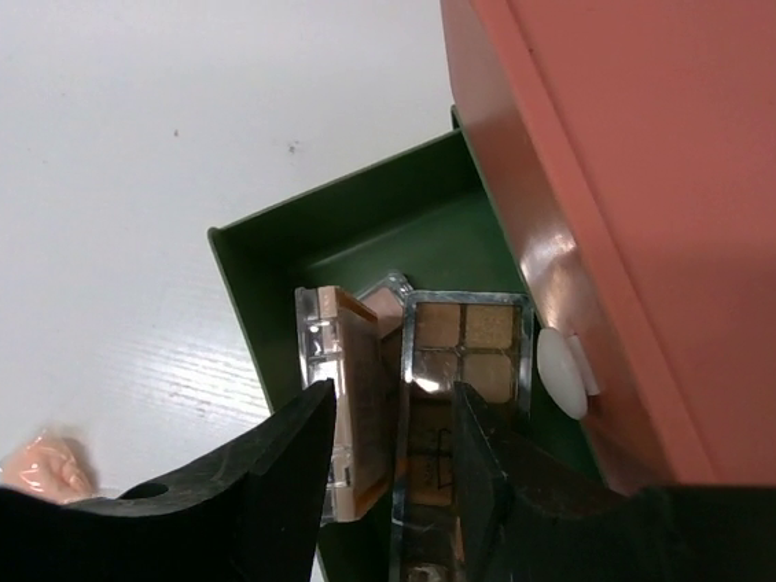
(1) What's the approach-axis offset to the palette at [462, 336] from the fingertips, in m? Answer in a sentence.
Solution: The approach-axis offset between the TCP and the palette at [462, 336] is 0.054 meters.
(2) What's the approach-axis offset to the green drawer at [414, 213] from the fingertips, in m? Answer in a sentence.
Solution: The approach-axis offset between the TCP and the green drawer at [414, 213] is 0.109 meters.
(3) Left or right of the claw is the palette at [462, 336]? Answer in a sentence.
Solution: In this image, the palette at [462, 336] sits on the gripper's right.
